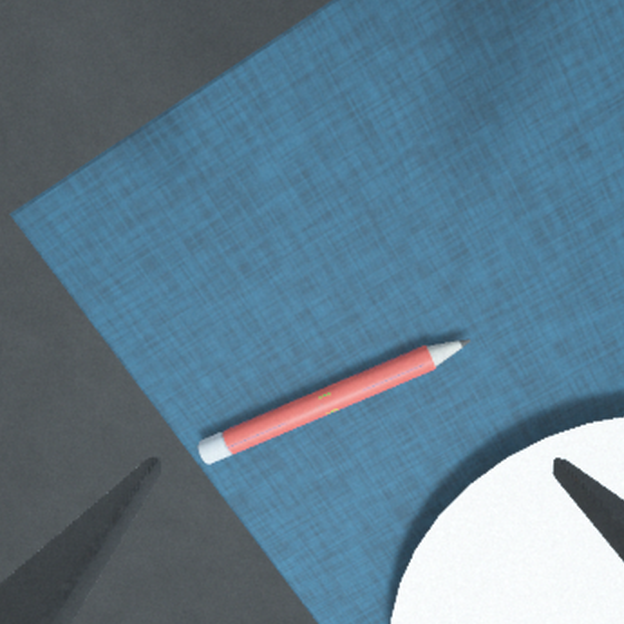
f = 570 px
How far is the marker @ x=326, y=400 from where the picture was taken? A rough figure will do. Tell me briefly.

28 centimetres, roughly.

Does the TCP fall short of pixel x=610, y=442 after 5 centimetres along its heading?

Yes

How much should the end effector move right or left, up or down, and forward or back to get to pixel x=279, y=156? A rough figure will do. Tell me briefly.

I'd say 3 centimetres left, 9 centimetres up and 13 centimetres forward.

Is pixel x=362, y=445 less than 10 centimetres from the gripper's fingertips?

No

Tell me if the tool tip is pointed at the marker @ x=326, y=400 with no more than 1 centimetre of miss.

No

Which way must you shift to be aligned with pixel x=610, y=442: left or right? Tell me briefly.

Going by the photo, right.

